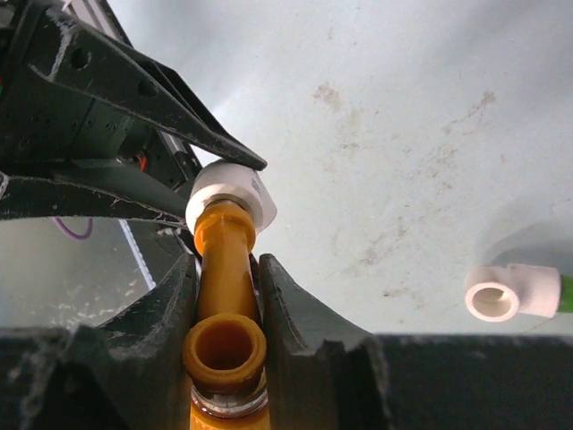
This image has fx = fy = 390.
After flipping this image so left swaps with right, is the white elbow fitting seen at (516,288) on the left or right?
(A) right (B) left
(B) left
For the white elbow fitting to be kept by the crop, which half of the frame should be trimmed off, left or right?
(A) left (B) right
(A) left
